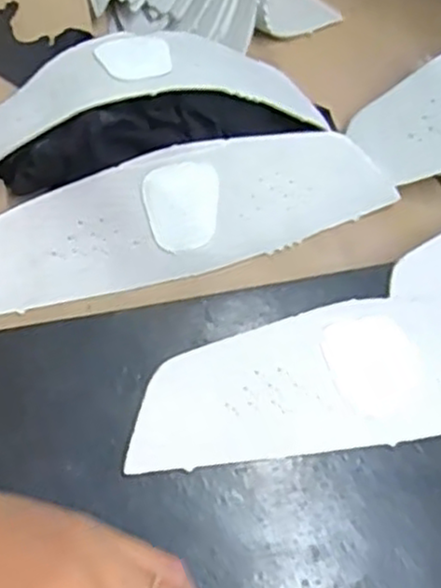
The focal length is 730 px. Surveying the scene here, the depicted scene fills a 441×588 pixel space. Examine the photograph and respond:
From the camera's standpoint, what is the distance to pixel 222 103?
325 mm

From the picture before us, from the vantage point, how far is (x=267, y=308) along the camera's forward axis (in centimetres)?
30.7

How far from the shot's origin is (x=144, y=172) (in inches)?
12.26

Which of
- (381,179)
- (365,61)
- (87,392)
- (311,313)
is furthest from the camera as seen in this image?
(365,61)

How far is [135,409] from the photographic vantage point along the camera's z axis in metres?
0.28

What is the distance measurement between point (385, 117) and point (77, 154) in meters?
0.15

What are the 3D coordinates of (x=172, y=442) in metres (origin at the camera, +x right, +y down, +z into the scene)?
(-0.018, 0.057, 0.282)

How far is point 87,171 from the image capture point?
0.31 metres

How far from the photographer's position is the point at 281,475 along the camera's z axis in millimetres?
286

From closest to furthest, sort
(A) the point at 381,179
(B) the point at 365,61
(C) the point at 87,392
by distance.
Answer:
(C) the point at 87,392 < (A) the point at 381,179 < (B) the point at 365,61

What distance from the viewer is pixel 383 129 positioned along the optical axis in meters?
0.36

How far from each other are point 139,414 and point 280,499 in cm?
6.2

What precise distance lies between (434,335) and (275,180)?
96mm

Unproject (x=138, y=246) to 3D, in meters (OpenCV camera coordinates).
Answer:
(-0.036, -0.021, 0.322)

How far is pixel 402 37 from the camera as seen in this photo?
417 mm

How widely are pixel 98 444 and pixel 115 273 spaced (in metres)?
0.08

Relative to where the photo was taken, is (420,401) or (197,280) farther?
(197,280)

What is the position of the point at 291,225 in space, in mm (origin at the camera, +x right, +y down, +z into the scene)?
(32, -32, 345)

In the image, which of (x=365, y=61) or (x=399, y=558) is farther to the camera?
(x=365, y=61)

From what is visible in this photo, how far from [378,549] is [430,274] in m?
0.12

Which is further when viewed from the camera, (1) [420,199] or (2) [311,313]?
(1) [420,199]

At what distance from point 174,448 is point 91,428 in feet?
0.11

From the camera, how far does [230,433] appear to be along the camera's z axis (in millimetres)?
288
